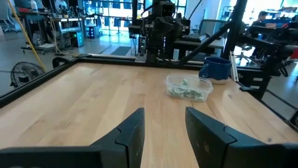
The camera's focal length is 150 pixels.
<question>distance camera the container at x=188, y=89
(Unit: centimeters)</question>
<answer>45.8 centimeters</answer>
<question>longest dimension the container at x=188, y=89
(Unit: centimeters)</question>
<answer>13.8 centimeters</answer>
